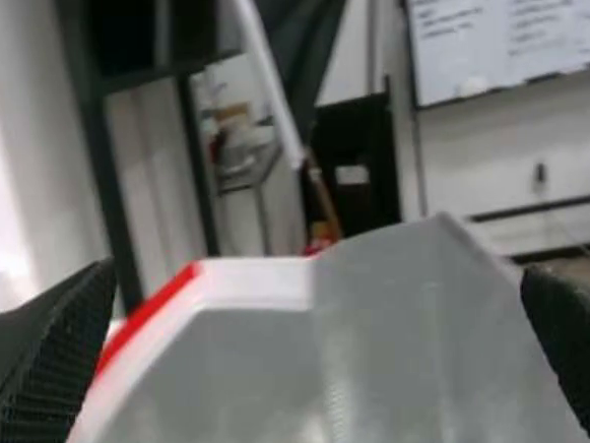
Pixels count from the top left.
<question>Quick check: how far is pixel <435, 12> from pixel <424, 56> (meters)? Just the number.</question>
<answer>0.14</answer>
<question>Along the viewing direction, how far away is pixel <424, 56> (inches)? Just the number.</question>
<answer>90</answer>
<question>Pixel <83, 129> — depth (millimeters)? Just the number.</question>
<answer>852</answer>
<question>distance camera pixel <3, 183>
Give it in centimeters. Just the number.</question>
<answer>75</answer>
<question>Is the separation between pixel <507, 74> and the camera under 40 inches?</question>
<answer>no</answer>
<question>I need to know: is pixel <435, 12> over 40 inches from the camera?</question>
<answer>yes</answer>
